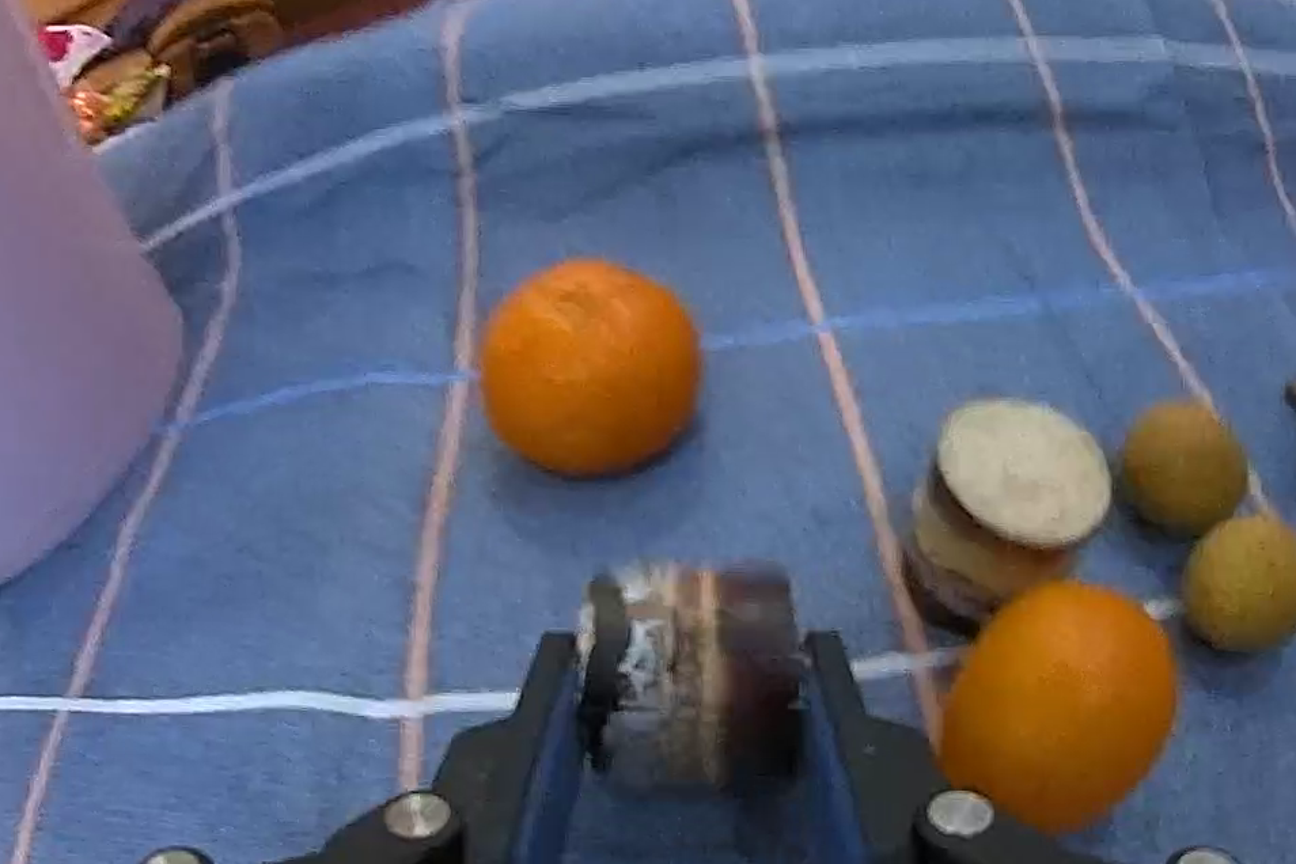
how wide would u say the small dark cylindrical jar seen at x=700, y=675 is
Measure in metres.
roughly 0.028 m

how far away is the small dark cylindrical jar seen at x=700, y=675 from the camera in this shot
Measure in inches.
I'd say 4.1 in.

